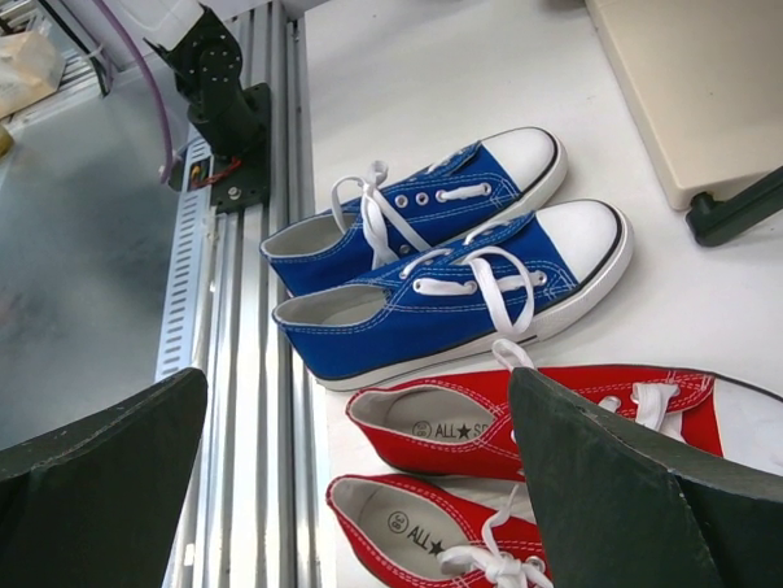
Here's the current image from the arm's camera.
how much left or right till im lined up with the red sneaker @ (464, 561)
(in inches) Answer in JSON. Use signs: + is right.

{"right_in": 2.1}

